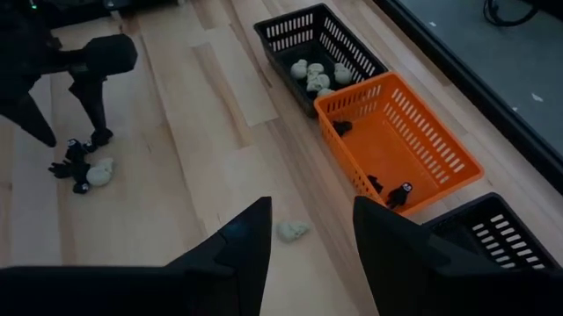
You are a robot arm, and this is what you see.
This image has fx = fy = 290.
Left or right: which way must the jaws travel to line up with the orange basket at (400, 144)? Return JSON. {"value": "right"}
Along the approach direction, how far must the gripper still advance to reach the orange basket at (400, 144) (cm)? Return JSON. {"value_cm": 24.5}
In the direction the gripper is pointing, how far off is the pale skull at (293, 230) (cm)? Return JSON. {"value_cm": 16.0}
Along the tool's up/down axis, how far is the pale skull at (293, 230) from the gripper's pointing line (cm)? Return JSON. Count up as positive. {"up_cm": -12.0}
